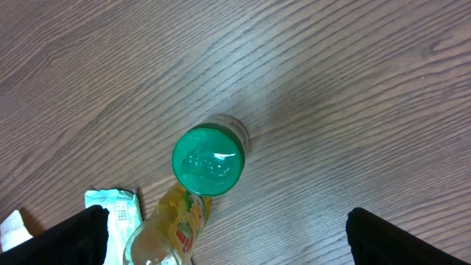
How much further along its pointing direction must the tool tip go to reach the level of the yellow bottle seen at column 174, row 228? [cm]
9.5 centimetres

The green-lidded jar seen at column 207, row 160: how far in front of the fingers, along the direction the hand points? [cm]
11.1 centimetres

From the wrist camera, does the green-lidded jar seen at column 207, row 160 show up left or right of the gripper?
left

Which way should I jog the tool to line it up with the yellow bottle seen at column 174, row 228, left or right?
left

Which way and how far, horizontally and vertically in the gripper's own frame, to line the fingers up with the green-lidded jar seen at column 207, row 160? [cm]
left 2.3 centimetres and down 4.0 centimetres

